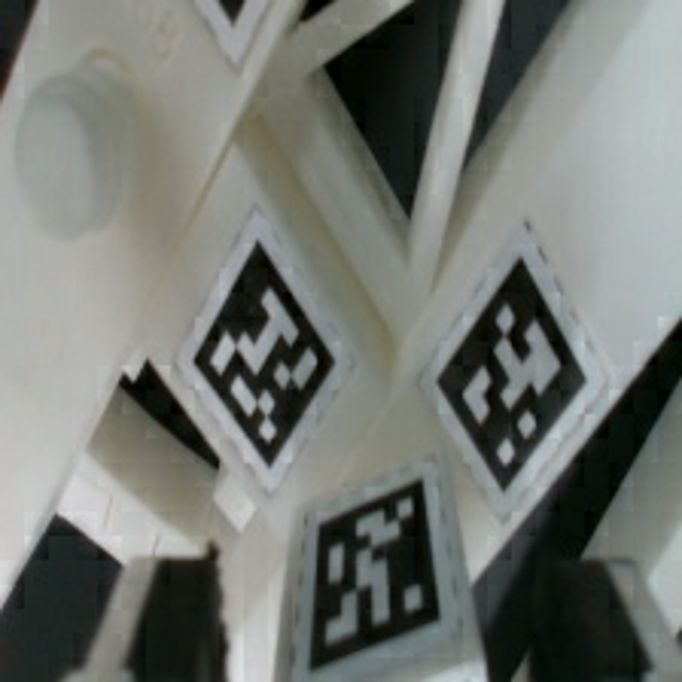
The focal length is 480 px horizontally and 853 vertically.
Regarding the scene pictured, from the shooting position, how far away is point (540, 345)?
0.295 feet

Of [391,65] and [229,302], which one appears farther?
[391,65]

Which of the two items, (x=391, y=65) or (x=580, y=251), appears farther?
(x=391, y=65)

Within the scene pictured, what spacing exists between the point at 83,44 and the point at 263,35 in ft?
0.099

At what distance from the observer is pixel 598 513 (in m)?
0.214

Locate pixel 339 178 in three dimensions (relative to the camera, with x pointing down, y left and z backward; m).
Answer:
(-0.017, 0.001, -0.094)

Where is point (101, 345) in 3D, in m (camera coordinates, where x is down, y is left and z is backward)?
(0.001, 0.047, -0.093)

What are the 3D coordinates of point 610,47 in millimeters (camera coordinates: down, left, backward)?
(-27, -44, -79)

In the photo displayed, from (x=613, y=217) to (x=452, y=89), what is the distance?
31mm

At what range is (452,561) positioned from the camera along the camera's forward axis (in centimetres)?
7.4

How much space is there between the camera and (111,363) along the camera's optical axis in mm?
94

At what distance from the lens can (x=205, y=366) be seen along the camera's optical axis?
0.095m

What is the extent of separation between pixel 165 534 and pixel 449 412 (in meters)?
0.133

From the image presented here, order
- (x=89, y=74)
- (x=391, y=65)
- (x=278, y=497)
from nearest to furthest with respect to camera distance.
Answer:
1. (x=89, y=74)
2. (x=278, y=497)
3. (x=391, y=65)

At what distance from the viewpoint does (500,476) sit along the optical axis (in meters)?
0.097

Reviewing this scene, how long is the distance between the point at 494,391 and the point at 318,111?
45 mm

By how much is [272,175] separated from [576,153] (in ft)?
0.174

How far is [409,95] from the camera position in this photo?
17.6cm

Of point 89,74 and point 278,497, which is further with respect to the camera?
point 278,497

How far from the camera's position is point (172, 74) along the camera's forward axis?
0.267 feet

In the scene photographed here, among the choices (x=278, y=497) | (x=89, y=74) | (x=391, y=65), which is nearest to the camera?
(x=89, y=74)

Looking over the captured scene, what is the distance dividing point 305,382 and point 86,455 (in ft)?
0.411

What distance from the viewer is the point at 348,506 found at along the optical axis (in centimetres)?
8.9
